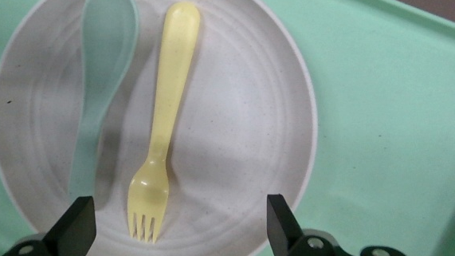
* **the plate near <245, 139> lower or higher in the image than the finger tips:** Higher.
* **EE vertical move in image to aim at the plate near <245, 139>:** Up.
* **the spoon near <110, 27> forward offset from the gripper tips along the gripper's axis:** 3.3 cm.
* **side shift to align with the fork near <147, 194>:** 2.4 cm left.
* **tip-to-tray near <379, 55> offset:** 12.4 cm right; 7.9 cm up; 3.9 cm forward.
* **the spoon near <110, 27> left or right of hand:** Left.
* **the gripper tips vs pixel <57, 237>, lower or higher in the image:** Higher.
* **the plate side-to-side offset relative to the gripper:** 4.0 cm right.
